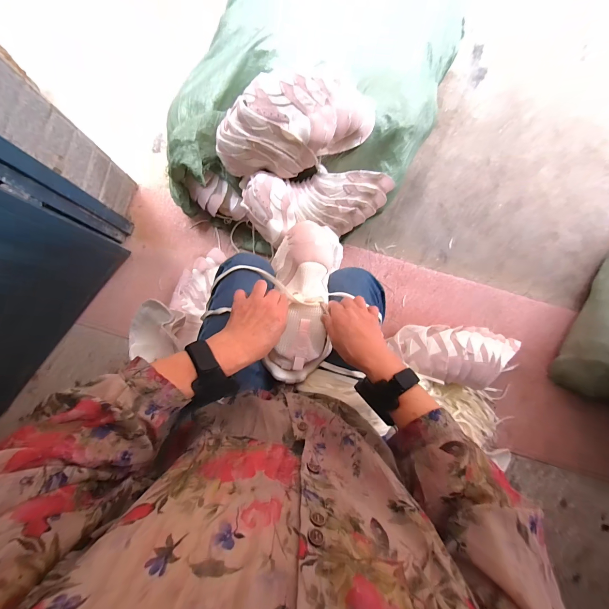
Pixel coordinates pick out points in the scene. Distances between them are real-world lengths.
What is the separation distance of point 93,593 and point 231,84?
0.957 meters

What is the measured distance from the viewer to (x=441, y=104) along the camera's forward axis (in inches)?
43.43

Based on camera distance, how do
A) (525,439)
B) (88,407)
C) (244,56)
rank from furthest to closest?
(525,439)
(244,56)
(88,407)

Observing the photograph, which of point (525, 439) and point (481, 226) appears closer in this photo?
point (525, 439)

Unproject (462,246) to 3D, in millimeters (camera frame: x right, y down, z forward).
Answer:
(556, -206, 1003)

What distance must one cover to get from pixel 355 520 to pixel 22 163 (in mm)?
835

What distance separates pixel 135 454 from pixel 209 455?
7.0cm

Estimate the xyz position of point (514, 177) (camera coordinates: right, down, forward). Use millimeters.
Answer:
(781, -472, 1057)

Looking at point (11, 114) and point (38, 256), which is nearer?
point (11, 114)

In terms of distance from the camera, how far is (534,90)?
113.8 cm

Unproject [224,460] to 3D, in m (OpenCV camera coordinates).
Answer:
(-0.074, 0.144, 0.264)

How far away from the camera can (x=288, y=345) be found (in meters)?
0.447

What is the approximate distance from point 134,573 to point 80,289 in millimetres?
904

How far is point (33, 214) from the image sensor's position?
0.599 m

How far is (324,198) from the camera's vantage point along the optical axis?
73.0 cm

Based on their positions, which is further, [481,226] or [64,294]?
[481,226]

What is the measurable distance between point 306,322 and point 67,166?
0.726 metres

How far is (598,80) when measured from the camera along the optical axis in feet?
3.798

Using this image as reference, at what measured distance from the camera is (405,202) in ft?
3.328

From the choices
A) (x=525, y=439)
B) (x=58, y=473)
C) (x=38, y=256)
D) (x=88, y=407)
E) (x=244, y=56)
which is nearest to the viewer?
(x=58, y=473)

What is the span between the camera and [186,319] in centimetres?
68.5

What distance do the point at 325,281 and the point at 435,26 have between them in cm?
88.1

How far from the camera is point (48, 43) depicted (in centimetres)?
130.5
